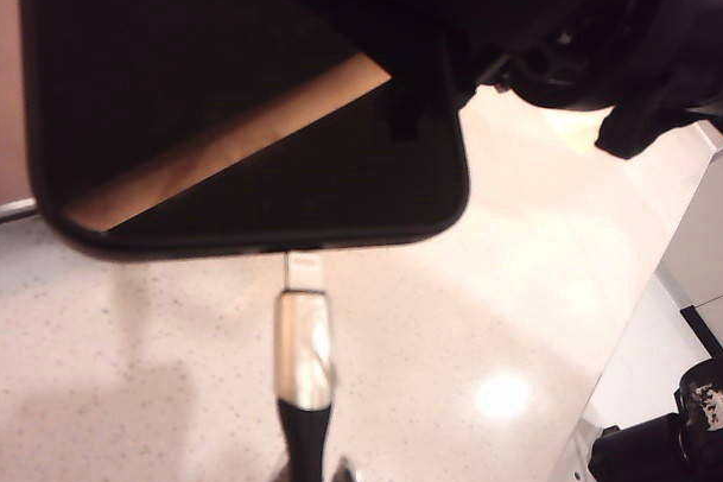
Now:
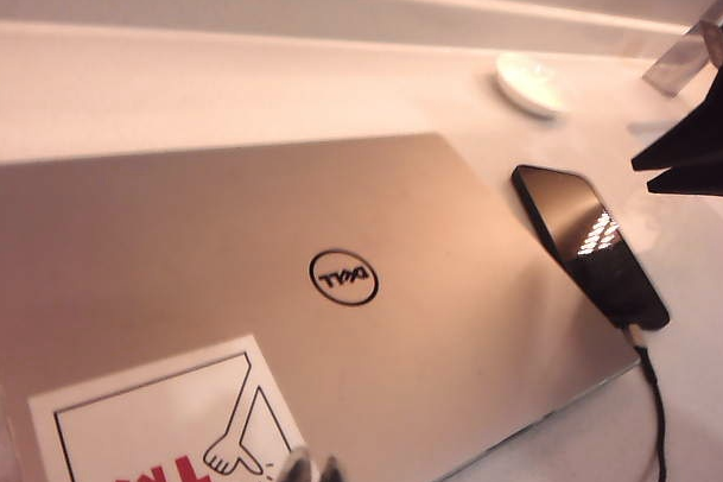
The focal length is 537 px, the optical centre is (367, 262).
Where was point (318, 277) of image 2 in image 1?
out of view
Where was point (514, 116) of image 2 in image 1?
out of view
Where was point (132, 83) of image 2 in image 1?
out of view
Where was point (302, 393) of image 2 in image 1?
out of view
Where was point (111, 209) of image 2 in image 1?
out of view
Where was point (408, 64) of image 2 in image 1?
out of view
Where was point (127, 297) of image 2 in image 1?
out of view
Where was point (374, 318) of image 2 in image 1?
out of view
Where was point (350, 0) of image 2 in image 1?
out of view
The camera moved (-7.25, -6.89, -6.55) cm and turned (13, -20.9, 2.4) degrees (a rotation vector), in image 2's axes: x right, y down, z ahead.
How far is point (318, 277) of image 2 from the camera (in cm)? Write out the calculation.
Same point in image 1: out of view, so can't triangulate
Depth by eye ~ 29.0 cm
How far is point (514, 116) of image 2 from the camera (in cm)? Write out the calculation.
Same point in image 1: out of view, so can't triangulate
Depth by eye ~ 55.3 cm
